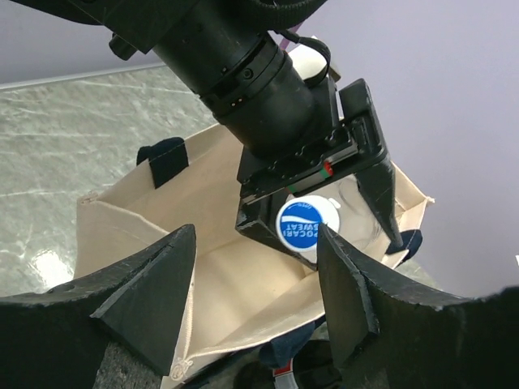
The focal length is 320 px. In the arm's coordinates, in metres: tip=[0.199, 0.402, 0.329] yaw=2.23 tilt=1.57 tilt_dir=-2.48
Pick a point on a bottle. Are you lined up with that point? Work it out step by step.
Bottle: pixel (302, 212)
Going straight down, the gripper lands at: (146, 364)
Offset right in the image ≈ 0.025 m
Offset up in the image ≈ 0.018 m
Image right, in the arm's axes = (cos(yaw), sin(yaw)) = (cos(2.23), sin(2.23)) = (-0.612, 0.790)
Image up, in the arm's axes = (-sin(yaw), cos(yaw)) = (-0.790, -0.612)
Move = offset right × image right + offset up × image up = 0.025 × (-0.612, 0.790) + 0.018 × (-0.790, -0.612) = (-0.030, 0.009) m
New position = tip + move = (0.199, 0.402) + (-0.030, 0.009) = (0.169, 0.411) m
Length of the move = √((-0.030)² + 0.009²) = 0.031 m
Lined up (within 0.02 m)? 0.031 ≥ 0.02, so no
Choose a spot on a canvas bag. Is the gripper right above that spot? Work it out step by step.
Canvas bag: pixel (251, 295)
Going straight down, the gripper lands at: (146, 364)
Offset right in the image ≈ 0.130 m
Offset up in the image ≈ 0.109 m
Image right, in the arm's axes = (cos(yaw), sin(yaw)) = (cos(2.23), sin(2.23)) = (-0.612, 0.790)
Image up, in the arm's axes = (-sin(yaw), cos(yaw)) = (-0.790, -0.612)
Move = offset right × image right + offset up × image up = 0.130 × (-0.612, 0.790) + 0.109 × (-0.790, -0.612) = (-0.166, 0.036) m
New position = tip + move = (0.199, 0.402) + (-0.166, 0.036) = (0.033, 0.438) m
Length of the move = √((-0.166)² + 0.036²) = 0.170 m
Lined up (within 0.02 m)? 0.170 ≥ 0.02, so no
